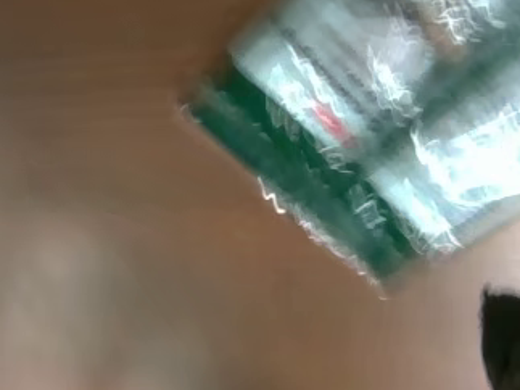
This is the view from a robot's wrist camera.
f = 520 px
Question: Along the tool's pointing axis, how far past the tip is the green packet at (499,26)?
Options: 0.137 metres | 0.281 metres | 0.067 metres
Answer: 0.137 metres

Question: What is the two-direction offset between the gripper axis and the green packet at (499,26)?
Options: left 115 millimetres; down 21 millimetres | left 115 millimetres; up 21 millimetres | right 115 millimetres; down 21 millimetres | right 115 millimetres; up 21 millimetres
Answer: right 115 millimetres; up 21 millimetres

